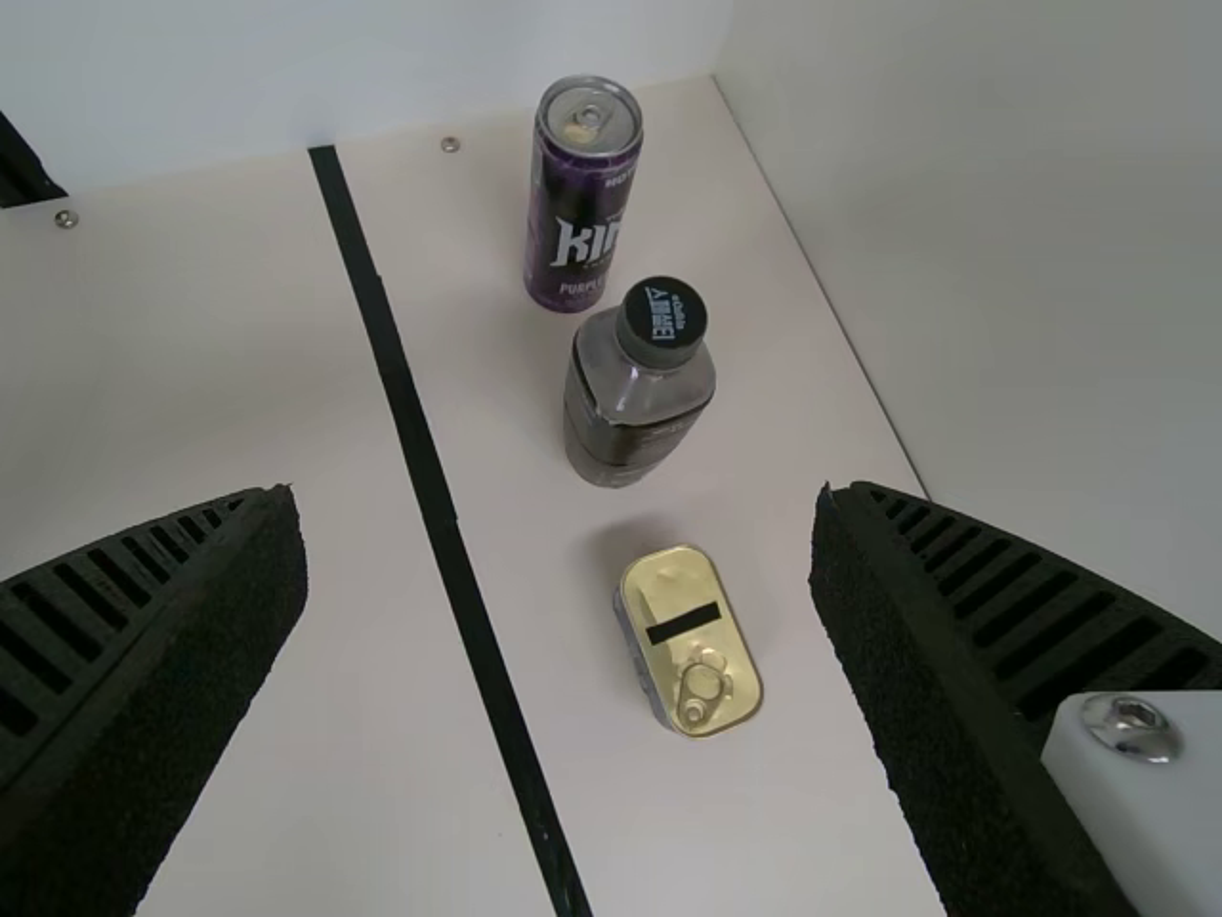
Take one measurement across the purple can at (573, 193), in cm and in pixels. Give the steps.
True size ≈ 5.3 cm
Opposite edges: (532, 190), (627, 197)
Apparent size = sqrt((627 - 532)^2 + (197 - 190)^2) = 95 px
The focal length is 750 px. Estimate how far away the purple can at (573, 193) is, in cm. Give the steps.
Distance = focal length * true size / apparent size = 750 * 5.3 / 95 = 41.8 cm
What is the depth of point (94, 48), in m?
0.414
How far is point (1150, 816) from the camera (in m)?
0.053
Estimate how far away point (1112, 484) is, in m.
0.376
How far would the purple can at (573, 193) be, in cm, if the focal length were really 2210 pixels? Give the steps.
Distance = focal length * true size / apparent size = 2210 * 5.3 / 95 = 123.3 cm
